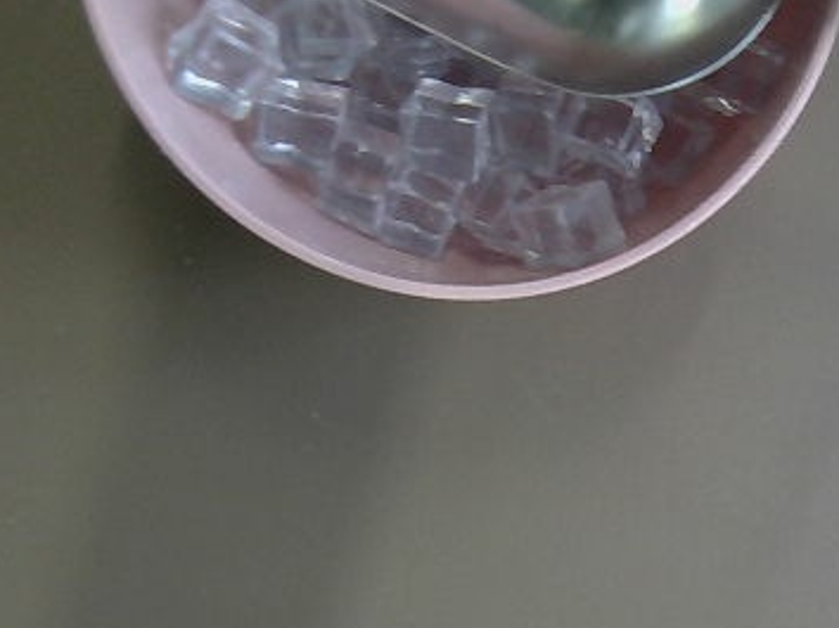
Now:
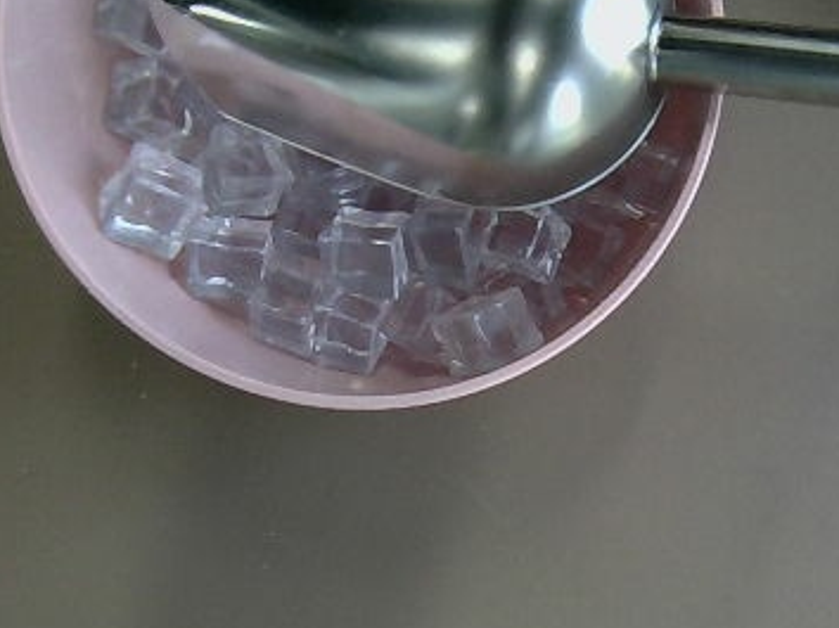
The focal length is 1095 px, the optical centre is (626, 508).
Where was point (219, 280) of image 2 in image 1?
[285, 147]
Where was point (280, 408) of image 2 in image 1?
[332, 285]
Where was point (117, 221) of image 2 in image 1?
[186, 75]
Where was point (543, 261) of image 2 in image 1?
[633, 154]
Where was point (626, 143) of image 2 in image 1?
[738, 37]
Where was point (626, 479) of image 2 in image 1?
[683, 386]
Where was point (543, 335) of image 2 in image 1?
[626, 233]
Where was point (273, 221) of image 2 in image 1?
[349, 88]
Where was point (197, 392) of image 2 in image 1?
[246, 261]
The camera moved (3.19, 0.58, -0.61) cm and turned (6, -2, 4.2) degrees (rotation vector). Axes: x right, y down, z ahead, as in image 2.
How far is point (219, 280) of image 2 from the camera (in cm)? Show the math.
Same point in image 1: (285, 147)
Lens distortion: small
Corrected for the turn = (285, 147) rotated by (-6, 2, -4.2) degrees = (315, 297)
Parallax in x = 315 - 219 = 96 px
Pixels from centre = 315 - 626 = -311 px
Depth = (focal length * move right - pixels from centre * move ahead) / parallax = (1095 * 3.19 - (-311) * (-0.61)) / 96 = (3493.05 - 189.71) / 96 = 3303.34 / 96 = 34.4 cm
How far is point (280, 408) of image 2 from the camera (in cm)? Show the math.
Same point in image 1: (332, 285)
Lens distortion: small
Corrected for the turn = (332, 285) rotated by (-6, 2, -4.2) degrees = (366, 424)
Parallax in x = 366 - 280 = 86 px
Pixels from centre = 366 - 626 = -260 px
Depth = (focal length * move right - pixels from centre * move ahead) / parallax = (1095 * 3.19 - (-260) * (-0.61)) / 86 = (3493.05 - 158.6) / 86 = 3334.45 / 86 = 38.8 cm
